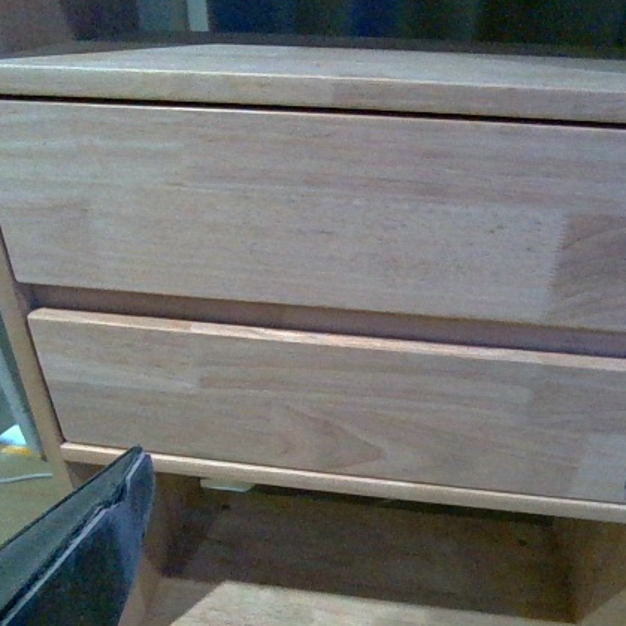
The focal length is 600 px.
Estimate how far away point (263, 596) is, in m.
0.789
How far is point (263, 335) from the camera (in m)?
0.430
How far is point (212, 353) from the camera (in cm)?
44.1
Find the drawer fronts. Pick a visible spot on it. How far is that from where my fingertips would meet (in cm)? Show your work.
Where the fingertips would meet: at (387, 474), depth: about 10.2 cm
Drawer fronts: at (365, 206), depth: about 36.7 cm
Forward = object depth - fingertip depth = 36.7 - 10.2 = 26.5 cm
Right of the fingertips: about 0.9 cm
Down from the fingertips: about -10.9 cm
Straight-line distance = sqrt(forward^2 + right^2 + down^2) = sqrt(26.5^2 + 0.9^2 + (-10.9)^2) = 28.7 cm
